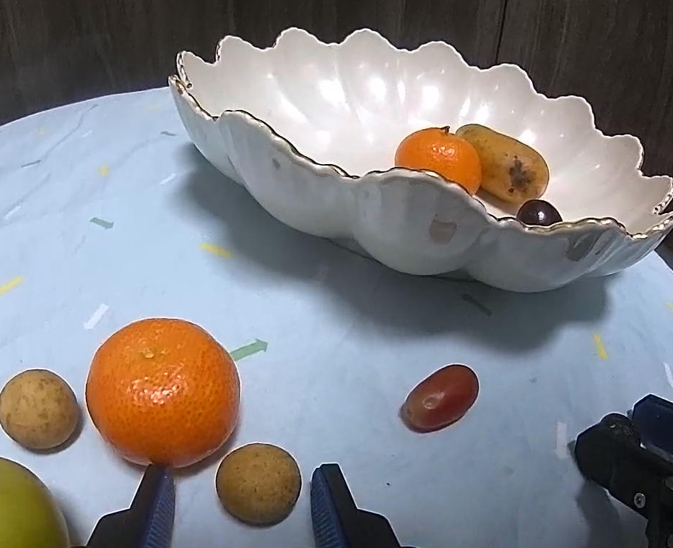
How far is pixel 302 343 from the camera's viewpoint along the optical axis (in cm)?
16.2

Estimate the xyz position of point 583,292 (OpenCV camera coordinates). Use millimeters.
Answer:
(133, 3, 211)

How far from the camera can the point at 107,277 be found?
175 mm

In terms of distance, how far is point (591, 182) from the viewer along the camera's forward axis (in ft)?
0.85

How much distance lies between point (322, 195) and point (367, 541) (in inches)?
4.26

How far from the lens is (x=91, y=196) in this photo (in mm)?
225

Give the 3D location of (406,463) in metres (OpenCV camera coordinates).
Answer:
(0.024, 0.058, 0.129)

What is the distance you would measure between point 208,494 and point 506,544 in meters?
0.09

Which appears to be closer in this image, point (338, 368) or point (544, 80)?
point (338, 368)

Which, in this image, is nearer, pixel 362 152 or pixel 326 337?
pixel 326 337

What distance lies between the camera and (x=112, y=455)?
0.11m

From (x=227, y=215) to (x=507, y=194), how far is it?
0.509 ft

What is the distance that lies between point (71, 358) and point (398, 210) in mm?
125

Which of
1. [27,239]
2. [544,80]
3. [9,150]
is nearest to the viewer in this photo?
[27,239]

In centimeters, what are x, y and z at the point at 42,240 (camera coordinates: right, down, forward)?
(-14.7, -2.3, 19.0)

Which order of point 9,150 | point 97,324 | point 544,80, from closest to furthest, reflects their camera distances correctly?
point 97,324 → point 9,150 → point 544,80

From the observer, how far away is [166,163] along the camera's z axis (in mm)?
258

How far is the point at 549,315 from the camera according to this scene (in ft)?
0.63

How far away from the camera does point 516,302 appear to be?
0.20 m

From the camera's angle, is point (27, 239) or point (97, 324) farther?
point (27, 239)

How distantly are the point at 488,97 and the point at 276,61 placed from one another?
0.540 feet

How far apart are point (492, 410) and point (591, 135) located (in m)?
0.23

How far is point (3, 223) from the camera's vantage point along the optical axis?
198 millimetres
